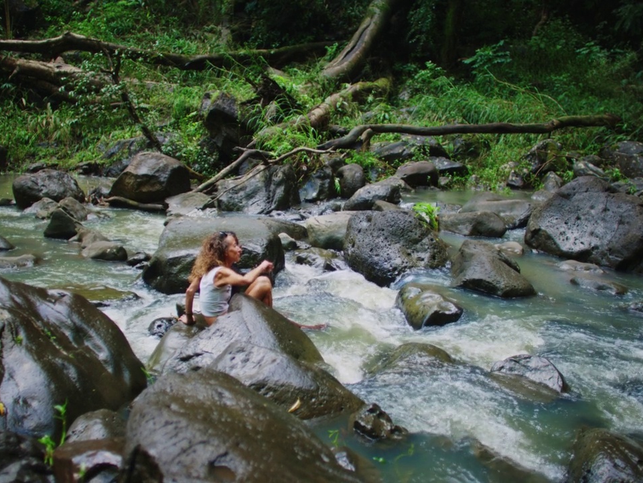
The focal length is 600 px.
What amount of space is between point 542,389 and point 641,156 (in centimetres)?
877

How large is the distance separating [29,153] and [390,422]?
13.4 m

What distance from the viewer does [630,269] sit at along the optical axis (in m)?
7.13

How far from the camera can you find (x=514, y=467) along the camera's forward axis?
3270 millimetres

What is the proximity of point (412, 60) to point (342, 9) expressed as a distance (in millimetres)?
3182

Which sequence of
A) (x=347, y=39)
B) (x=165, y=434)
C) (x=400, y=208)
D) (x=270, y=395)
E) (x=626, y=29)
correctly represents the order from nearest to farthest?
(x=165, y=434) < (x=270, y=395) < (x=400, y=208) < (x=626, y=29) < (x=347, y=39)

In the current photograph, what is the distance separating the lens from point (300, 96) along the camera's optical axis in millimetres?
13159

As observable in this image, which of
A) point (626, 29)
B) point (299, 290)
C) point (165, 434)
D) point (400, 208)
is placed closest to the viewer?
point (165, 434)

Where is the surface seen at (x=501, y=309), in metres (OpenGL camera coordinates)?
(1.73, -0.65, -5.77)

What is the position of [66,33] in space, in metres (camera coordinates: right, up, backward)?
(-5.62, 4.58, -13.08)

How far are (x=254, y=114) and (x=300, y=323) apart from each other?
7380mm

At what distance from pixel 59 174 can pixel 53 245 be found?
2915mm

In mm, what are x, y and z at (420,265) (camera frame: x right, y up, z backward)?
(1126, -270, -6783)

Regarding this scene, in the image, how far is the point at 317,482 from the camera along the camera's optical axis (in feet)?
7.59

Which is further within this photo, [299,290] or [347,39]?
[347,39]

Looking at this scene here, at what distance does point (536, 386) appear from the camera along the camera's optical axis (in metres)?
4.14

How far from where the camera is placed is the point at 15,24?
18037mm

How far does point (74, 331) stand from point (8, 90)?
14.3 meters

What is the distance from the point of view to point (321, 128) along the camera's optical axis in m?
12.4

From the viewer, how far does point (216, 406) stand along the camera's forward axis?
2527 millimetres

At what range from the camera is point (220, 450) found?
223cm

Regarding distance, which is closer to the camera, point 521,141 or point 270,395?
point 270,395

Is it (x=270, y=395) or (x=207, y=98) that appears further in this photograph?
(x=207, y=98)
